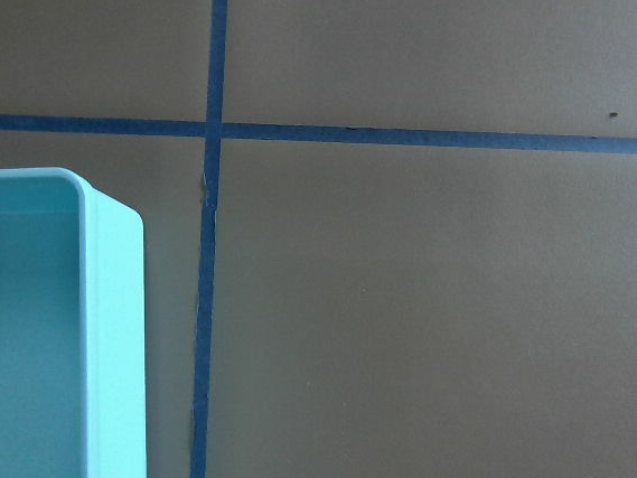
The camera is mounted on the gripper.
Q1. Depth reading at the spot at pixel 148,138?
A1. 13.4 in

Q2. How far apart, point to point, are the spot at pixel 361,390 and the spot at pixel 598,48?
A2. 10.9 in

Q3. Tell me the distance from the viewpoint to the spot at pixel 408,363.
A3. 13.3 in

Q4. From where this photo was taken, how far away is the spot at pixel 504,468?
A4. 13.2 in

